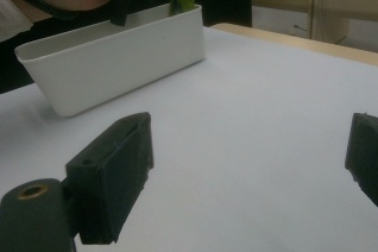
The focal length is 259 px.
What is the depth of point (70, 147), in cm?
31.5
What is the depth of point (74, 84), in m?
0.352
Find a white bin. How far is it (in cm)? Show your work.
Position in the image: (118, 61)
Edge pixels: (37, 82), (204, 36)
Apparent size = sqrt((204 - 37)^2 + (82 - 36)^2) = 173 px
Actual size ≈ 25.7 cm
Distance = focal length * actual size / apparent size = 259 * 25.7 / 173 = 38.5 cm
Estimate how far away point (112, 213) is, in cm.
6.6
